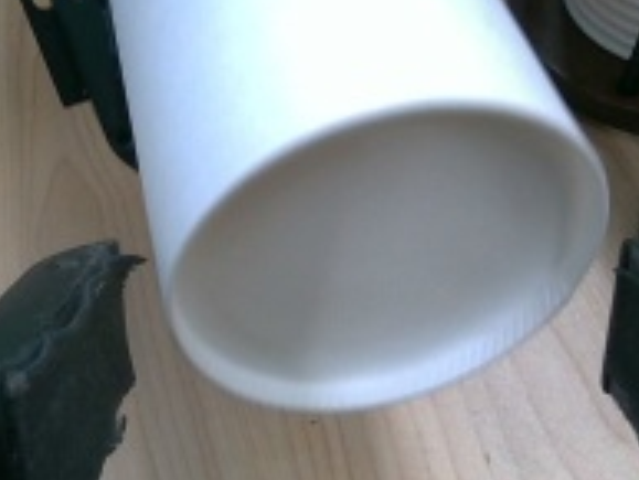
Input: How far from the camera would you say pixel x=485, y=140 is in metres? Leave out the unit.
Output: 0.090
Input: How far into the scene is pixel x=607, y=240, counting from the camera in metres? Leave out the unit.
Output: 0.211
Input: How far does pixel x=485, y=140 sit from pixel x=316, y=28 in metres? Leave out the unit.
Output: 0.025
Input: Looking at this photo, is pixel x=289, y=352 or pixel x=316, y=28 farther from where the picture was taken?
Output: pixel x=289, y=352
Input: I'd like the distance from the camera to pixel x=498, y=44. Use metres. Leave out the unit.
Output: 0.090
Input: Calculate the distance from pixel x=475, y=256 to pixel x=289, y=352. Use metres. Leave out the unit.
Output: 0.031
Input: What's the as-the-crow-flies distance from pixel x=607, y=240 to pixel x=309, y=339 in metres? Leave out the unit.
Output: 0.134
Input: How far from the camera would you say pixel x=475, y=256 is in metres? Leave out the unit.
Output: 0.107
